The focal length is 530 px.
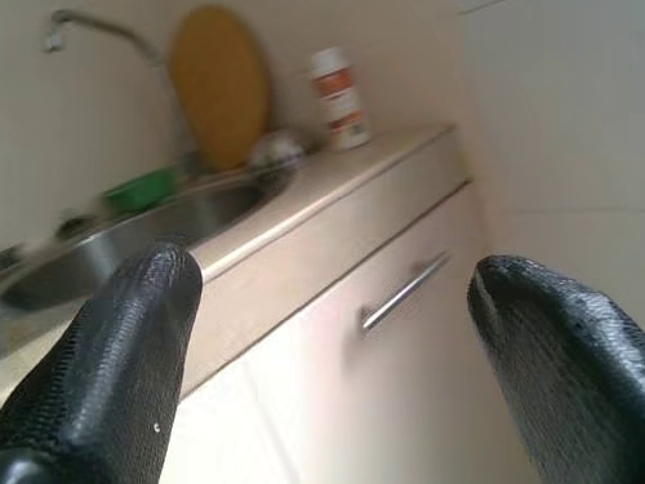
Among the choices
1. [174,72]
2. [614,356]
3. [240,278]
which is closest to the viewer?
[614,356]

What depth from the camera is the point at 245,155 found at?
0.879 metres

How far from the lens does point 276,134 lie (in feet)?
2.582

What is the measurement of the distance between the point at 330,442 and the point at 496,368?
42.8cm

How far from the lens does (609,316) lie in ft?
0.234

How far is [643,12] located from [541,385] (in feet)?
1.706

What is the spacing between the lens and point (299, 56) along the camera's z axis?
794mm

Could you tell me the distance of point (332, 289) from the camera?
48.4 cm

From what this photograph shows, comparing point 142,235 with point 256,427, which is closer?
point 256,427

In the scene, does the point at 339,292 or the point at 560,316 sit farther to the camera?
the point at 339,292

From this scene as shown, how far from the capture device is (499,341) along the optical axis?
9.2cm

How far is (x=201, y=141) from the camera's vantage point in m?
0.941

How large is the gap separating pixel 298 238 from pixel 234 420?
15.7cm

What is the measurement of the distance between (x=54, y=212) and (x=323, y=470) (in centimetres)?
64.0

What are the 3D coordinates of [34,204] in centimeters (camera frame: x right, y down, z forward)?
(-47.6, -6.2, 84.3)

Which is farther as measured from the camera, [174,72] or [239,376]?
[174,72]

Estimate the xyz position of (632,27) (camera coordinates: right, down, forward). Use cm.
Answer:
(28.4, -19.6, 47.9)

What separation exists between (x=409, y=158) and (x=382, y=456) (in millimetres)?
307

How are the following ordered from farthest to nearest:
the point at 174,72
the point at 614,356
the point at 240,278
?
1. the point at 174,72
2. the point at 240,278
3. the point at 614,356

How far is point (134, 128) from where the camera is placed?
0.938 meters

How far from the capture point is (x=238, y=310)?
0.419 meters

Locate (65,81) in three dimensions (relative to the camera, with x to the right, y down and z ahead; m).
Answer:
(-0.438, -0.272, 0.860)

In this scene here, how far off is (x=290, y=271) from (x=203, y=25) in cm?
62.2
